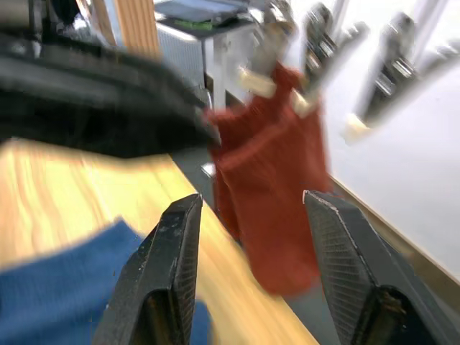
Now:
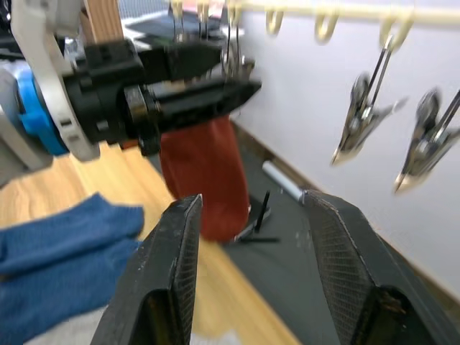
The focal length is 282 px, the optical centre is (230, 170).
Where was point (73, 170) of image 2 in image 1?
[89, 182]
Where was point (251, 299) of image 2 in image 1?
out of view
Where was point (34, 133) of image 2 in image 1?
moved
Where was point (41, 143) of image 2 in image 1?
moved
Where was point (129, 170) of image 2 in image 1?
[157, 184]
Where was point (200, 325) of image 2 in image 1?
out of view
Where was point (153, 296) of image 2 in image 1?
on the gripper
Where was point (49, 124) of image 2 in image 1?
moved
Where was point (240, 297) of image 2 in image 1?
out of view
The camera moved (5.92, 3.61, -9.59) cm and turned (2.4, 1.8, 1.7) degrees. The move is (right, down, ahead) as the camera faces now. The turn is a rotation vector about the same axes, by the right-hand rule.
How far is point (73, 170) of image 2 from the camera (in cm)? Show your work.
In image 1: (89, 182)
Lens distortion: small
With the camera's turn undone = (89, 182) rotated by (-2.4, -1.8, -1.7) degrees = (78, 199)
Parallax in y = 199 − 170 = 29 px
Pixels from centre = 199 − 170 = 29 px
Depth = (focal length × move down − pixels from centre × move ahead) / parallax = (282 × 3.61 − 29 × (-9.59)) / 29 = (1018.02 − (-278.11)) / 29 = 1296.13 / 29 = 44.7 cm
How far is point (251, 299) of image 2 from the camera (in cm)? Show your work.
In image 1: out of view, so can't triangulate
Depth ≈ 30.1 cm
